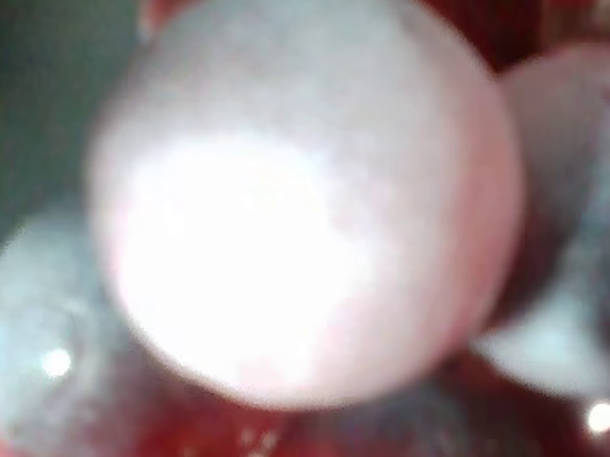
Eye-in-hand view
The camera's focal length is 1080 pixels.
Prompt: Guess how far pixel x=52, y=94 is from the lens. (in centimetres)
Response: 21.9 centimetres

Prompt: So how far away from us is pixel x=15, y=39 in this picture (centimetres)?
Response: 21.6 centimetres

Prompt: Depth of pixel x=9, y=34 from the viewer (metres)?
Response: 0.216 metres

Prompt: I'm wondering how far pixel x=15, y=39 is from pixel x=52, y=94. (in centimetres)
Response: 1.2 centimetres

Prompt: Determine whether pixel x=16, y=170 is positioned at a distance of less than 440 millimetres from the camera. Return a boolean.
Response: true

